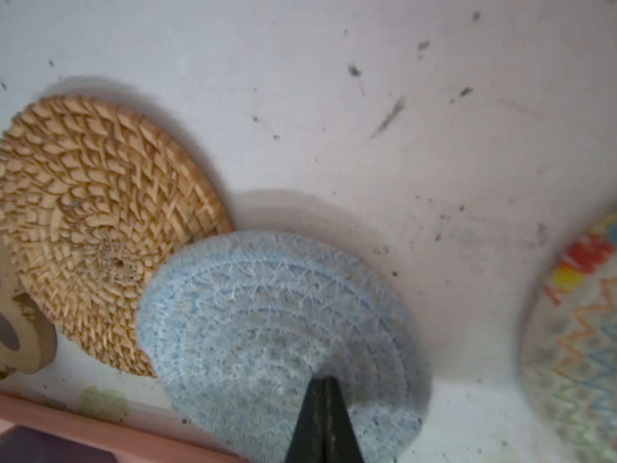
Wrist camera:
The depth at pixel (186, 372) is 3.9 inches.
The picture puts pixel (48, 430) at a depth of 5.6 inches.
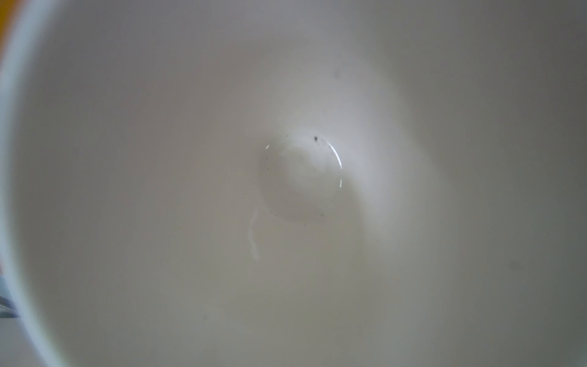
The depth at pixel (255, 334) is 3.0 inches.
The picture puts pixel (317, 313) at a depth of 3.8 inches.
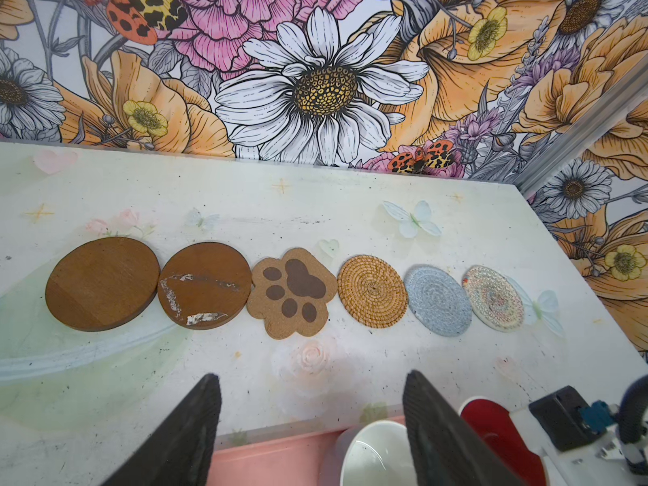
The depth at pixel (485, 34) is 16.4 inches.
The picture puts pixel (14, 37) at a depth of 12.3 inches.
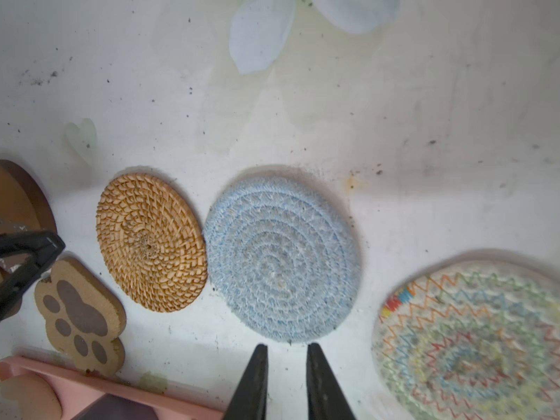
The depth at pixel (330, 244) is 5.3 inches.
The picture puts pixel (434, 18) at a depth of 4.2 inches.
